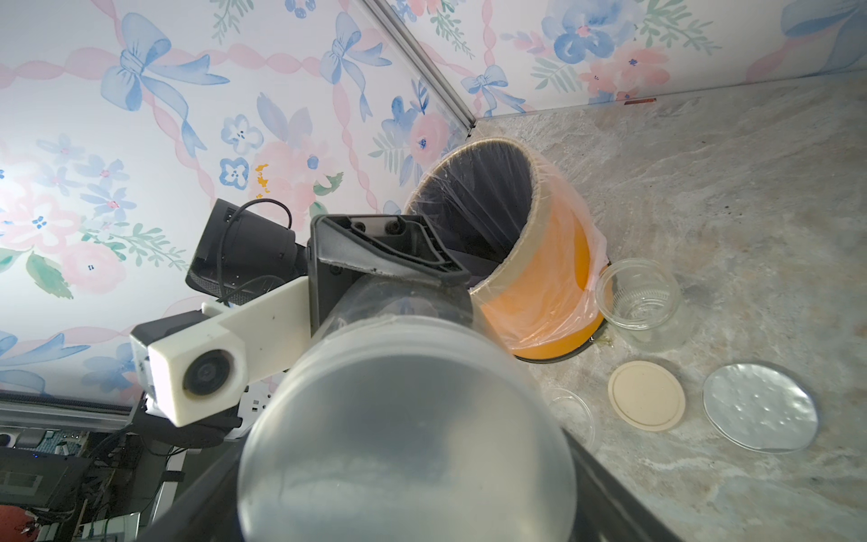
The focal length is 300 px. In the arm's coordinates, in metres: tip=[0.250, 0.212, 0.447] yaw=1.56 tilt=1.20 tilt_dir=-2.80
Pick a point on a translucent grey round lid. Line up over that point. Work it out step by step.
Translucent grey round lid: at (760, 407)
Spot straight below the gripper: (659, 485)
Gap right in the picture: about 0.116 m
Gap up in the picture: about 0.064 m
Picture right, in the arm's axes = (cos(yaw), sin(yaw)) = (cos(1.56), sin(1.56)) = (0.011, 1.000)
Picture up, in the arm's axes = (-sin(yaw), cos(yaw)) = (-1.000, 0.011)
Move = gap right * picture right + gap up * picture up = 0.116 * (0.011, 1.000) + 0.064 * (-1.000, 0.011) = (-0.063, 0.117) m
New position = tip + move = (0.250, 0.212) + (-0.063, 0.117) = (0.187, 0.329) m
Distance to move = sqrt((-0.063)^2 + 0.117^2) = 0.133 m
Lined up before the move (within 0.02 m)? 0.133 >= 0.02, so no
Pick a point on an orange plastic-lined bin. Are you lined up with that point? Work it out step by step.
Orange plastic-lined bin: at (510, 219)
Spot straight below the gripper: (659, 485)
Gap right in the picture: about -0.054 m
Gap up in the picture: about 0.326 m
Picture right, in the arm's axes = (cos(yaw), sin(yaw)) = (cos(1.56), sin(1.56)) = (0.011, 1.000)
Picture up, in the arm's axes = (-sin(yaw), cos(yaw)) = (-1.000, 0.011)
Move = gap right * picture right + gap up * picture up = -0.054 * (0.011, 1.000) + 0.326 * (-1.000, 0.011) = (-0.327, -0.050) m
New position = tip + move = (0.250, 0.212) + (-0.327, -0.050) = (-0.077, 0.162) m
Distance to move = sqrt((-0.327)^2 + (-0.050)^2) = 0.331 m
Lined up (within 0.02 m)? 0.331 >= 0.02, so no
